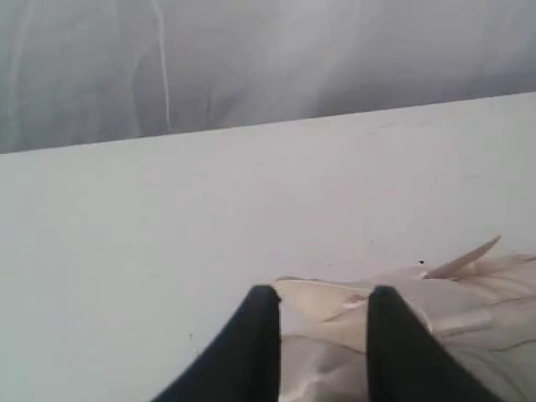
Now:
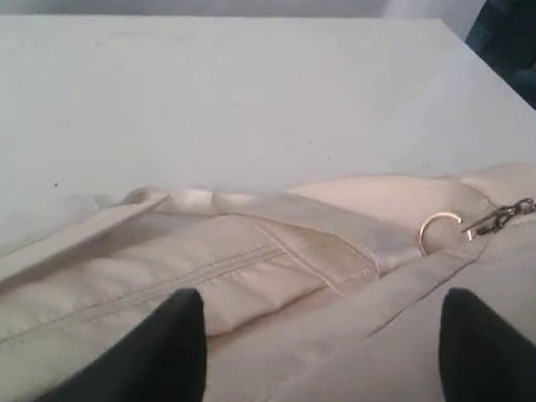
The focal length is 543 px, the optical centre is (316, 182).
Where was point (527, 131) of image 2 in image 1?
out of view
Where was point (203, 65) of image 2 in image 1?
[437, 142]
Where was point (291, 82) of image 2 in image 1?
[508, 150]
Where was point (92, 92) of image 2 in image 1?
[367, 170]
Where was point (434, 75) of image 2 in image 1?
out of view
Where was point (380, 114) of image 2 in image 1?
out of view
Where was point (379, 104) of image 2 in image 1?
out of view
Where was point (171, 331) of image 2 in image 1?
on the gripper
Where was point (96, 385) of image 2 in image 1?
on the gripper
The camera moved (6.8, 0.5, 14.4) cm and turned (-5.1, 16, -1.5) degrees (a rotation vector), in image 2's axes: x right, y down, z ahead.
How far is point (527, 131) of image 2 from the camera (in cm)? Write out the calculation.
Match in image 1: out of view, so can't triangulate
Depth by eye ≈ 66.8 cm
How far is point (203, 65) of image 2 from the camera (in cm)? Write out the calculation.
Match in image 1: (437, 142)
Lens distortion: small
Corrected for the turn = (437, 142) rotated by (5.1, -16, 1.5) degrees = (285, 95)
Shift in x = 285 - 203 = 82 px
Pixels from centre = 285 - 316 = -31 px
Depth = (focal length · move right - pixels from centre · move ahead) / shift = (543 · 6.8 - (-31) · 14.4) / 82 = (3692.4 - (-446.4)) / 82 = 4138.8 / 82 = 50.5 cm
